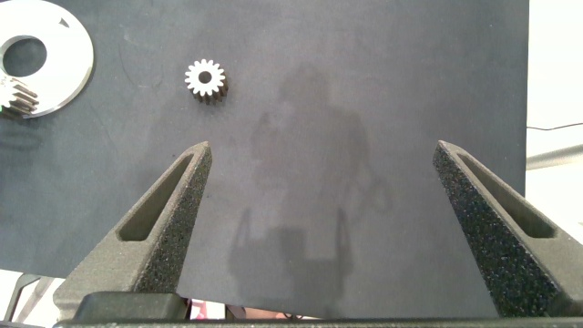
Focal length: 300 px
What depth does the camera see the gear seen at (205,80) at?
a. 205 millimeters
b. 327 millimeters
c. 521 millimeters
b.
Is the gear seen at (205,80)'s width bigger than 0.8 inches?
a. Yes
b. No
a.
